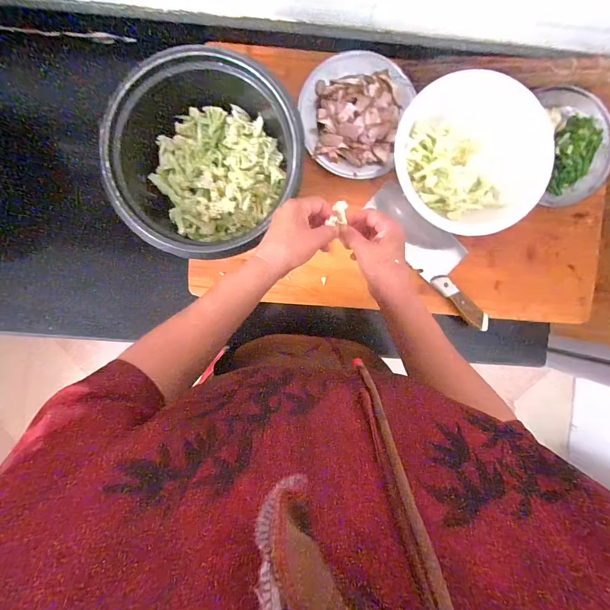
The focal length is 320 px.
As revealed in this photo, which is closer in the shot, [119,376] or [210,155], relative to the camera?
[119,376]

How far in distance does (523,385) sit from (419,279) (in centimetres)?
125.8

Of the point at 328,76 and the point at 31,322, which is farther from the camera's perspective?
the point at 31,322

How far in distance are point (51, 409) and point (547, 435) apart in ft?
6.394

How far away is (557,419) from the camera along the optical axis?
5.032ft

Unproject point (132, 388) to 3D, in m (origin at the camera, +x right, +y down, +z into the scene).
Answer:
(-0.158, 0.076, 0.293)

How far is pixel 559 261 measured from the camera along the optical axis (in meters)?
0.610

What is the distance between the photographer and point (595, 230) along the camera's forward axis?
61.4 centimetres

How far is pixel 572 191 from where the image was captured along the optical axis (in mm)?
598

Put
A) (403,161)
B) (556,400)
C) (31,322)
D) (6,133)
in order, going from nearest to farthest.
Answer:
1. (403,161)
2. (6,133)
3. (31,322)
4. (556,400)

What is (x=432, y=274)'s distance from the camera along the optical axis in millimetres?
580

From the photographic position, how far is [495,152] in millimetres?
545

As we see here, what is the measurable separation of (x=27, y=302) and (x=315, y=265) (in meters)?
0.662

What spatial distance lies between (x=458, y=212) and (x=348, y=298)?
0.241 meters

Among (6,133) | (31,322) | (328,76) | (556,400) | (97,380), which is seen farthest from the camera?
(556,400)

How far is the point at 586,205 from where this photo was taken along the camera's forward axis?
605mm

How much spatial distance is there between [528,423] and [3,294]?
205.3 cm

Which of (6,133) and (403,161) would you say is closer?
(403,161)

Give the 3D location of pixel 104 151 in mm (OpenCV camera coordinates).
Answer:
(-270, -206, 431)

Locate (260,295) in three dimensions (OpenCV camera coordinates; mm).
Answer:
(-49, -11, 350)

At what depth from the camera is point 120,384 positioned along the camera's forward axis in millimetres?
292

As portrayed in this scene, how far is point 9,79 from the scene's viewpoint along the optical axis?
59.0 centimetres

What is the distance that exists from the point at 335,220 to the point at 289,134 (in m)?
0.141
